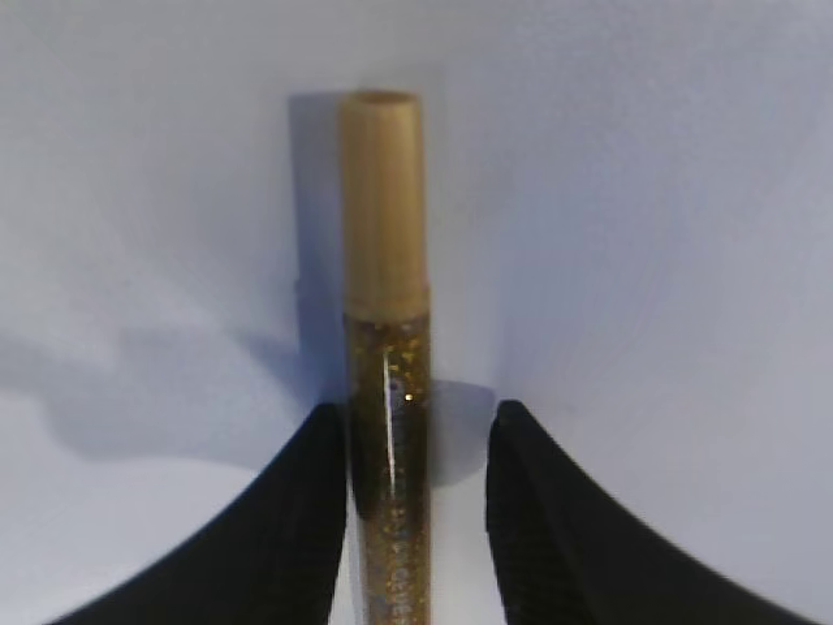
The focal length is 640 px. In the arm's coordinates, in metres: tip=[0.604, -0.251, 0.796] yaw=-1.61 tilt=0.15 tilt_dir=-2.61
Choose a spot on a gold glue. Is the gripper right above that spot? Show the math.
Gold glue: at (383, 326)
Spot straight below the gripper: (413, 422)
Offset right in the picture ≈ -0.005 m
Offset up in the picture ≈ 0.026 m
Picture right, in the arm's axes = (cos(yaw), sin(yaw)) = (cos(-1.61), sin(-1.61)) = (-0.039, -0.999)
Picture up, in the arm's axes = (-sin(yaw), cos(yaw)) = (0.999, -0.039)
Move = offset right × picture right + offset up × picture up = -0.005 × (-0.039, -0.999) + 0.026 × (0.999, -0.039) = (0.026, 0.004) m
Target = tip + move = (0.604, -0.251) + (0.026, 0.004) = (0.630, -0.247) m
Distance to move = √(0.026² + 0.004²) = 0.026 m
Lined up (within 0.02 m)? 0.026 ≥ 0.02, so no
